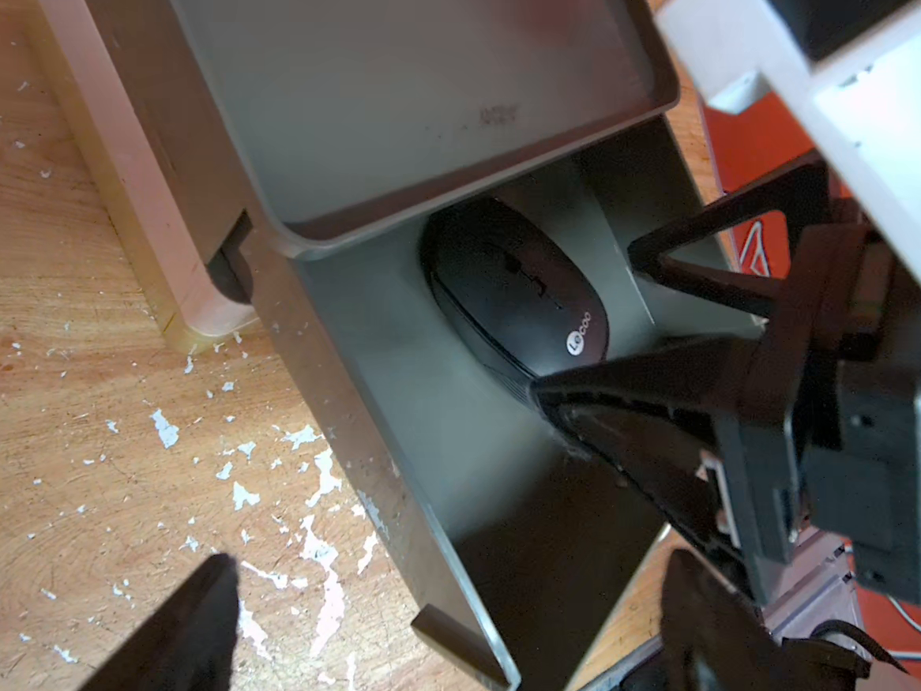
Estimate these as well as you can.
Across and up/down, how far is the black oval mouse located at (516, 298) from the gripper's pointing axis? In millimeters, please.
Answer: The alignment correction needed for the black oval mouse located at (516, 298) in the end effector's frame is 30 mm to the right and 22 mm down.
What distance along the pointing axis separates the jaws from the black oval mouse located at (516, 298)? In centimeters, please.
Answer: For the fingertips to be even with the black oval mouse located at (516, 298), the arm must advance 13.9 cm.
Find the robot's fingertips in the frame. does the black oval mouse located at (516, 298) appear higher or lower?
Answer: The black oval mouse located at (516, 298) is higher in the frame.
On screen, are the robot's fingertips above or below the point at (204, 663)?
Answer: The robot's fingertips appear above the point at (204, 663) in the picture.
